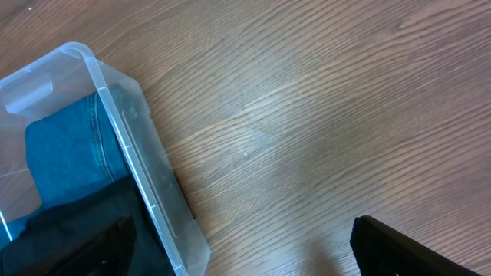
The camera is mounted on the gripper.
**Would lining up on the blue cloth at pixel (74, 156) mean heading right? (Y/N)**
N

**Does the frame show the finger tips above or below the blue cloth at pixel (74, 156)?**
The finger tips appear below the blue cloth at pixel (74, 156) in the frame.

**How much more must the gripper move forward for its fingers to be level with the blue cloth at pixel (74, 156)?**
26.0 cm or so.

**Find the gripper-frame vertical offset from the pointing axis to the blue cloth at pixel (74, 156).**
It's 11.5 cm down.

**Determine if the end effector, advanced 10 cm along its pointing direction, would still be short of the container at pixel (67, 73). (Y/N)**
Y

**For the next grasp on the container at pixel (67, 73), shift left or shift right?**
Confirmed: left.

